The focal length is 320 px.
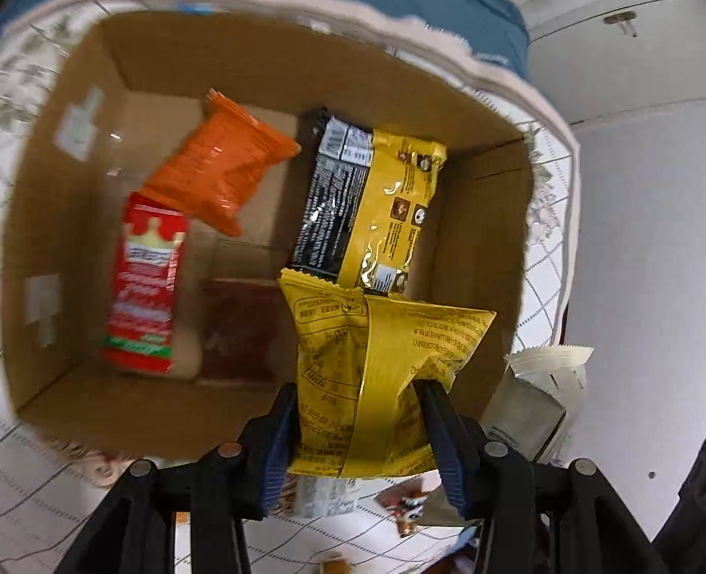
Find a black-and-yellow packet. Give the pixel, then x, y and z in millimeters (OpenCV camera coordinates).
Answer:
(374, 200), at (15, -64, 227)

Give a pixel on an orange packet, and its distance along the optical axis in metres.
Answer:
(226,164), 0.193 metres

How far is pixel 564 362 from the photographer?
11.6cm

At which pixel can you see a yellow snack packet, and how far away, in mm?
[384,348], 102 mm

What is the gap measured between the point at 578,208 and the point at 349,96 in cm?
37.1

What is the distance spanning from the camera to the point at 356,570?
0.304m

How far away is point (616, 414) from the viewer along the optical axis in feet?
3.835

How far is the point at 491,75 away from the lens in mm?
268

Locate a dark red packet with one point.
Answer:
(241, 333)

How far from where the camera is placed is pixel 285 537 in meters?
0.267

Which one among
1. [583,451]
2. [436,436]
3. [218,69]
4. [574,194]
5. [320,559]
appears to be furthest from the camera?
[583,451]

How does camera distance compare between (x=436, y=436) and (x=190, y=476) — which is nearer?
(x=190, y=476)

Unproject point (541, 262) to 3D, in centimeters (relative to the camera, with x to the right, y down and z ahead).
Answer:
(22.8, -3.3, 33.1)

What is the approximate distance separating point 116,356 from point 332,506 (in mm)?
269

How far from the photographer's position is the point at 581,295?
4.967 ft

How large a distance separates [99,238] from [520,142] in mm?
340

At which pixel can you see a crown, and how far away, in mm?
(146, 287), 197 mm

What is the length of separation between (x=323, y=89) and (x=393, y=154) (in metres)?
0.078

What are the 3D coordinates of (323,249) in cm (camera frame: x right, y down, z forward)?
(-2.1, -2.7, 22.4)

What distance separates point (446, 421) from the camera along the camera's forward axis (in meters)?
0.085

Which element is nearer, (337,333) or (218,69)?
(337,333)

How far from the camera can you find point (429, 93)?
0.180m

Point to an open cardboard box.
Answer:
[52,246]
